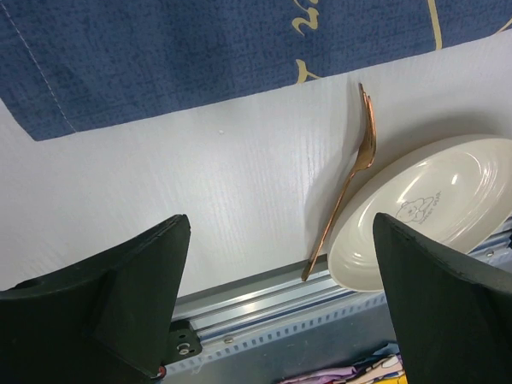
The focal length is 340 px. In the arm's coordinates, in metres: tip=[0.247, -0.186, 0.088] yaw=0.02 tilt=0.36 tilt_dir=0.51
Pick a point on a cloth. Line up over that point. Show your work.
Cloth: at (103, 50)
Where the gripper would land: (241, 133)
Gap right in the image ≈ -0.060 m
Gap up in the image ≈ 0.061 m
Image right, in the arm's axes = (cos(yaw), sin(yaw)) = (cos(0.02), sin(0.02)) = (1.000, 0.020)
Image up, in the arm's axes = (-sin(yaw), cos(yaw)) = (-0.020, 1.000)
Move = gap right * image right + gap up * image up = -0.060 * (1.000, 0.020) + 0.061 * (-0.020, 1.000) = (-0.061, 0.060) m
Target = tip + move = (0.247, -0.186) + (-0.061, 0.060) = (0.186, -0.126) m
Length of the move = sqrt((-0.061)^2 + 0.060^2) = 0.086 m
Already lined up (within 0.02 m)? 0.086 >= 0.02, so no
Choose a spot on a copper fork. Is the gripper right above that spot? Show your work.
Copper fork: at (367, 149)
Where the gripper would land: (241, 133)
Gap right in the image ≈ 0.084 m
Gap up in the image ≈ -0.024 m
Image right, in the arm's axes = (cos(yaw), sin(yaw)) = (cos(0.02), sin(0.02)) = (1.000, 0.020)
Image up, in the arm's axes = (-sin(yaw), cos(yaw)) = (-0.020, 1.000)
Move = gap right * image right + gap up * image up = 0.084 * (1.000, 0.020) + (-0.024) * (-0.020, 1.000) = (0.084, -0.022) m
Target = tip + move = (0.247, -0.186) + (0.084, -0.022) = (0.331, -0.208) m
Length of the move = sqrt(0.084^2 + (-0.022)^2) = 0.087 m
Lined up (within 0.02 m)? 0.087 >= 0.02, so no
